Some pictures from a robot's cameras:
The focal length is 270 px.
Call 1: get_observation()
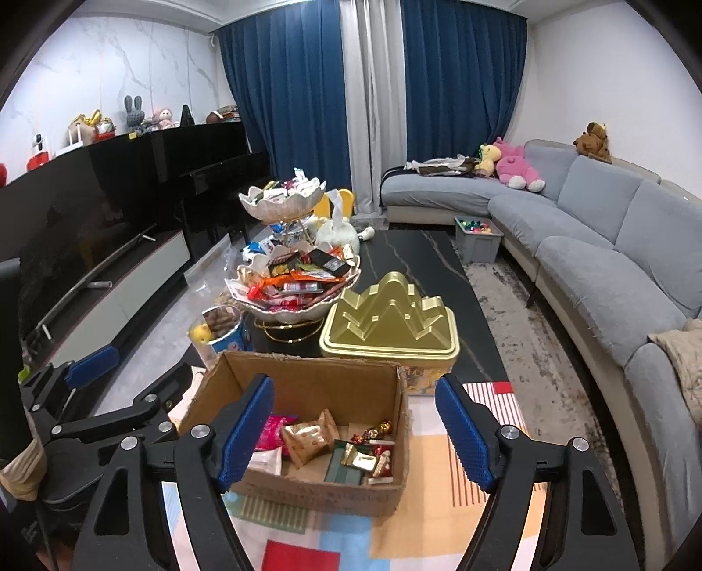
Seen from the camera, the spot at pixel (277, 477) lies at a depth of 19.0 centimeters.
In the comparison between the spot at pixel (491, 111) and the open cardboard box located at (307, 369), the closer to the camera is the open cardboard box located at (307, 369).
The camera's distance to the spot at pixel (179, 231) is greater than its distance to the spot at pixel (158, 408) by 133.6 centimeters.
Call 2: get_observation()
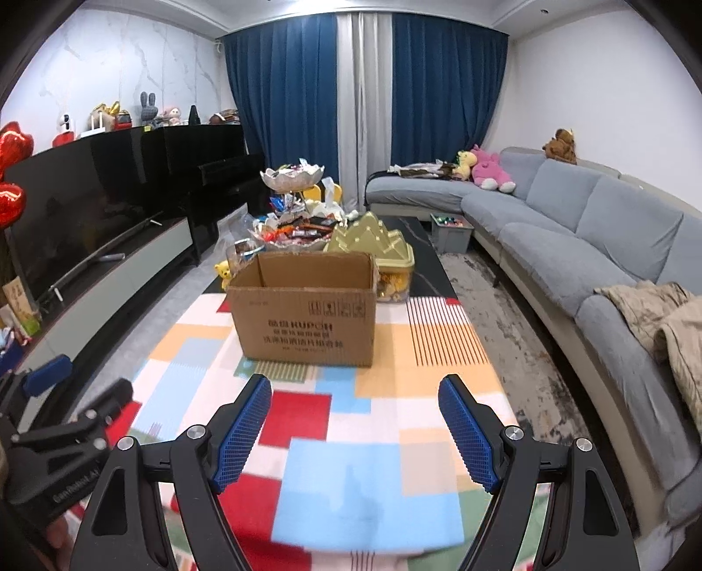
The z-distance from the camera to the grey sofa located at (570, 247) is 95.5 centimeters.
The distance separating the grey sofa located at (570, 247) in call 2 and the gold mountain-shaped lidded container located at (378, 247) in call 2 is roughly 105.1 centimeters.
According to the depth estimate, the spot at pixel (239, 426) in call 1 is 8.3 centimeters from the camera.
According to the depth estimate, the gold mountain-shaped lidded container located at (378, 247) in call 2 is 57.0 centimeters from the camera.
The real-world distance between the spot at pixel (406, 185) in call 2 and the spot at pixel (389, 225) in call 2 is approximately 104.1 centimeters.
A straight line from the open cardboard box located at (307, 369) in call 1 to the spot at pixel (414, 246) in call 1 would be 69.4 centimeters long.
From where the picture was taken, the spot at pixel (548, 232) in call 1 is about 100.5 centimeters away.
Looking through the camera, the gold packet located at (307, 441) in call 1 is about 32.8 centimeters away.
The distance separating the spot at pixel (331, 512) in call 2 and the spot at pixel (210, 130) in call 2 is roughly 271.6 centimeters.
